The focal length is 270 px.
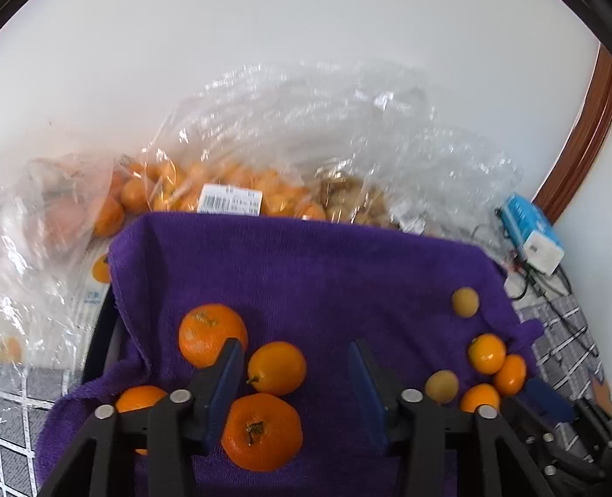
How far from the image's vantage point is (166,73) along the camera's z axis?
20.8 centimetres

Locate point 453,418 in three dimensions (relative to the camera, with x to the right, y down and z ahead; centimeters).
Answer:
(4.8, 5.2, 6.2)

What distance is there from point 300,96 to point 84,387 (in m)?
0.29

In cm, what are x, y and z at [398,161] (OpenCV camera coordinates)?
(10.2, -9.7, 27.3)

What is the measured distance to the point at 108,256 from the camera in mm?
154

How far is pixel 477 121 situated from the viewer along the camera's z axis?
306 mm

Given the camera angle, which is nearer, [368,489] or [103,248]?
[368,489]

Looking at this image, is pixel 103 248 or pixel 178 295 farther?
pixel 103 248

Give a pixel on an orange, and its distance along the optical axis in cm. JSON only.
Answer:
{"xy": [276, 368], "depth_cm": 12.9}

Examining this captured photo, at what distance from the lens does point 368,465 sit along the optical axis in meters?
0.12

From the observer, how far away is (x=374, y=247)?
0.22 meters

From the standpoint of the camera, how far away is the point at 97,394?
0.286 feet

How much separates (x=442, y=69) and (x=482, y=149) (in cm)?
11.4

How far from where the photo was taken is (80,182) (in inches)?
6.93

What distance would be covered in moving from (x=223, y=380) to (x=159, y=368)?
0.280ft

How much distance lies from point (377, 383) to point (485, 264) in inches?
8.78

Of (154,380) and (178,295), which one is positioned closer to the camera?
(154,380)

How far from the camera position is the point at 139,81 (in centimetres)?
20.3
